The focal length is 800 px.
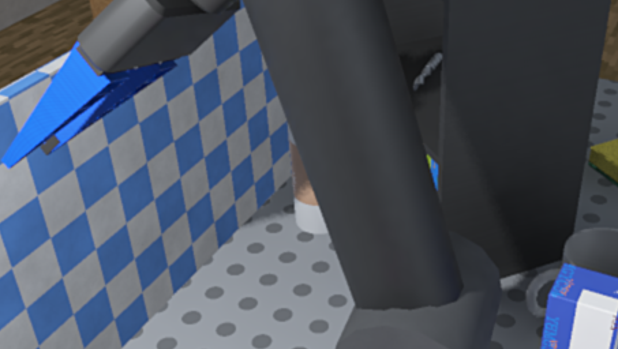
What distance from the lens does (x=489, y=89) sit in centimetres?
70.5

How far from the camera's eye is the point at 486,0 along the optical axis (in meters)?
0.657

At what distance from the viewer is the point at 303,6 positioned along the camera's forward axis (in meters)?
0.423

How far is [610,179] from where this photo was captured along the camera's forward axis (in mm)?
978

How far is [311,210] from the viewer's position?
0.910 meters

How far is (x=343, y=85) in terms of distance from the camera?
0.443 metres

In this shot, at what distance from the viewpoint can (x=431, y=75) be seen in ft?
2.889

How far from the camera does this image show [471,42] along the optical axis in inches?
26.49

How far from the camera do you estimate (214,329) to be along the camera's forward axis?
0.803 m

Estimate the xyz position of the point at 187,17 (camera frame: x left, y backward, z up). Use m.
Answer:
(0.077, -0.518, 0.101)
